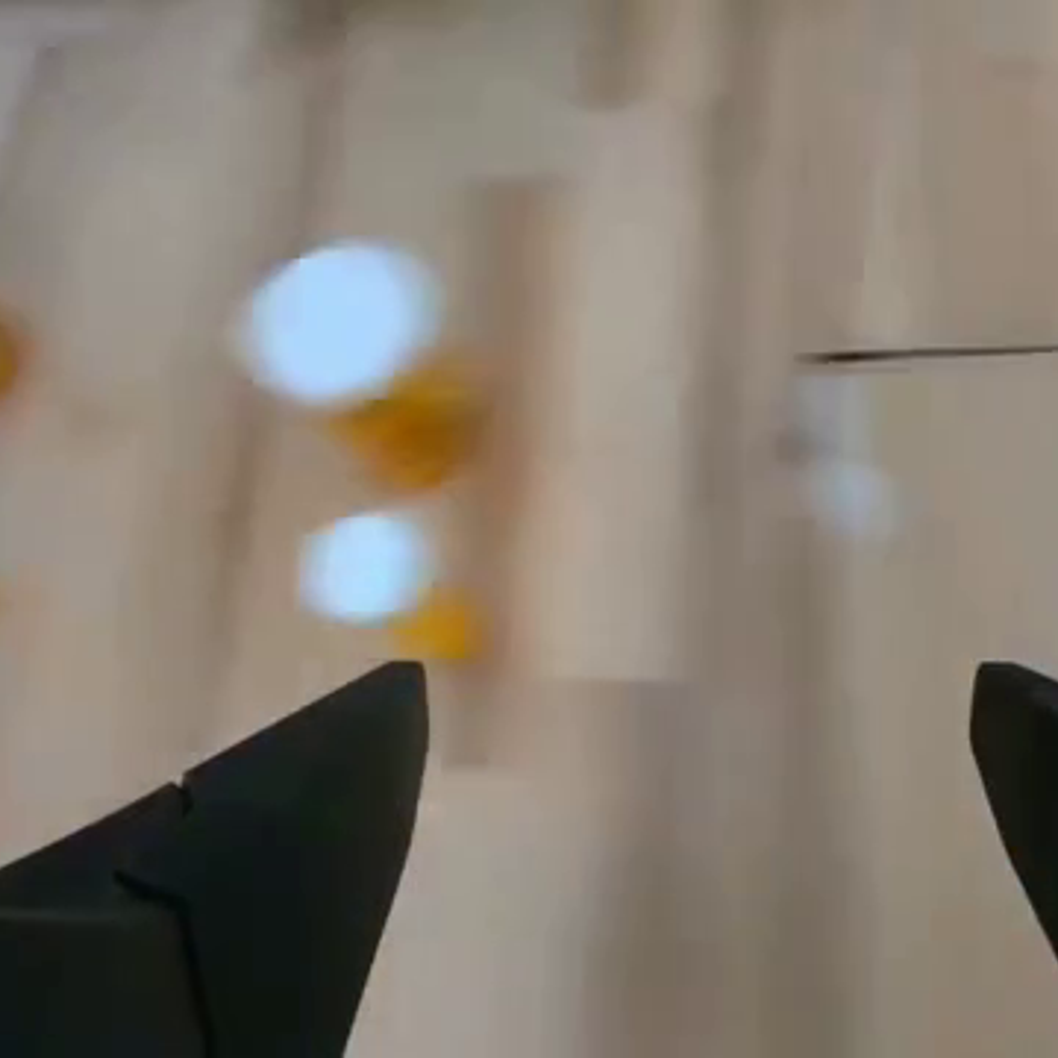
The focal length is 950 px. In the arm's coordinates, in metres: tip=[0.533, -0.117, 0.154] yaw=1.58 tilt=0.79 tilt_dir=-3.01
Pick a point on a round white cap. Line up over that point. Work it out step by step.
Round white cap: at (365, 556)
Spot straight below the gripper: (737, 843)
Error right in the picture ≈ -0.080 m
Error up in the picture ≈ 0.057 m
Picture right, in the arm's axes = (cos(yaw), sin(yaw)) = (cos(1.58), sin(1.58)) = (-0.009, 1.000)
Picture up, in the arm's axes = (-sin(yaw), cos(yaw)) = (-1.000, -0.009)
Move = error right * picture right + error up * picture up = -0.080 * (-0.009, 1.000) + 0.057 * (-1.000, -0.009) = (-0.056, -0.081) m
Target = tip + move = (0.533, -0.117) + (-0.056, -0.081) = (0.477, -0.198) m
Length of the move = sqrt((-0.056)^2 + (-0.081)^2) = 0.098 m
Lined up before moving (within 0.02 m)? 0.098 >= 0.02, so no
